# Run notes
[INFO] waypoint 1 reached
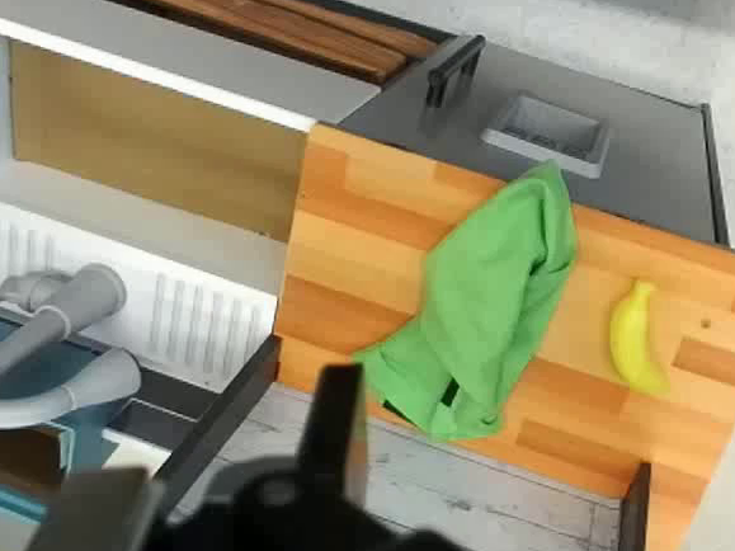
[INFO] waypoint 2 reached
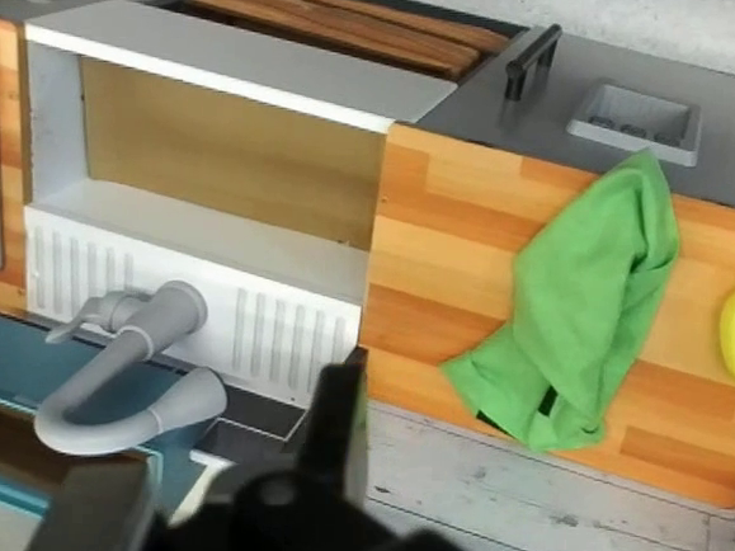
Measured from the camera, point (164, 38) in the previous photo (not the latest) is eighty-six centimetres away.
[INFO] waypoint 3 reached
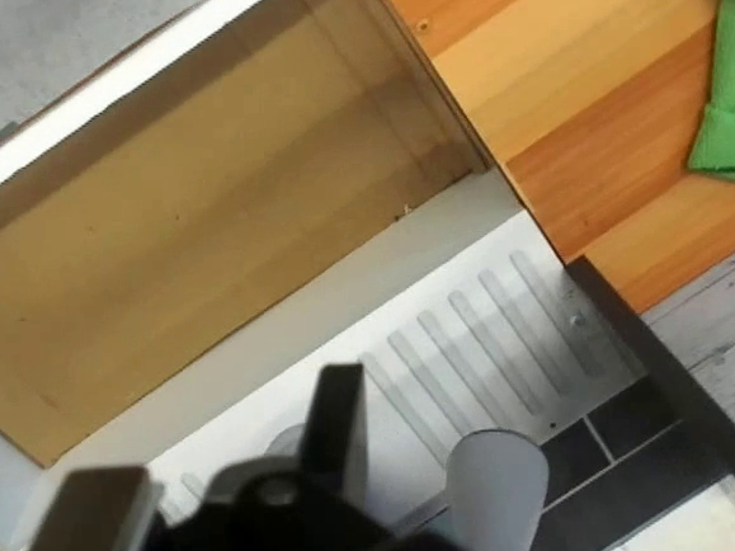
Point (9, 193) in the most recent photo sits fifty-two centimetres from the camera.
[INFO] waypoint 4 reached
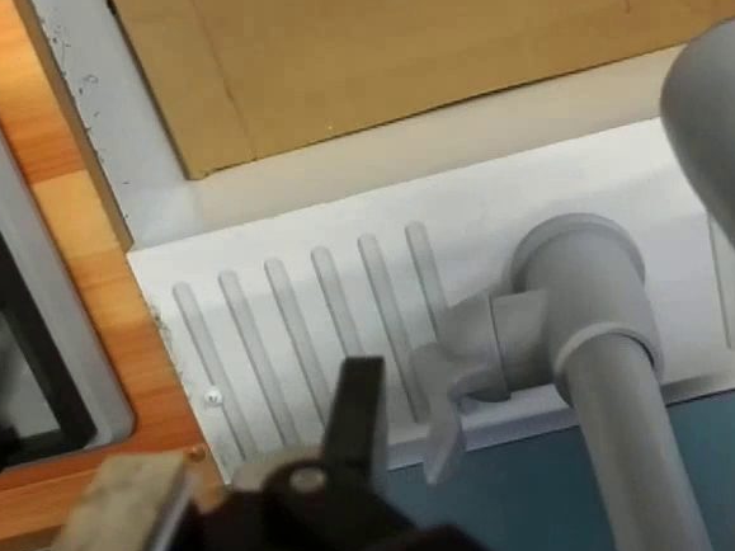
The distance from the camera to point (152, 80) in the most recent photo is forty-two centimetres.
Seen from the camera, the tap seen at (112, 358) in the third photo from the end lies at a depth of seventy-four centimetres.
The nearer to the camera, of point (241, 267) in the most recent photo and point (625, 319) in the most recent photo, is point (625, 319) in the most recent photo.
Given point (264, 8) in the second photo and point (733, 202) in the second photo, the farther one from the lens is point (264, 8) in the second photo.
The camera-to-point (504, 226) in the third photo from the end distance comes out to sixty-eight centimetres.
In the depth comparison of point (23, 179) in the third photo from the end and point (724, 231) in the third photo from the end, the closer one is point (724, 231) in the third photo from the end.
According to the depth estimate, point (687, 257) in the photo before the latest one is forty-six centimetres from the camera.
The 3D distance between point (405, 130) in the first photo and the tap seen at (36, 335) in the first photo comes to thirty-three centimetres.
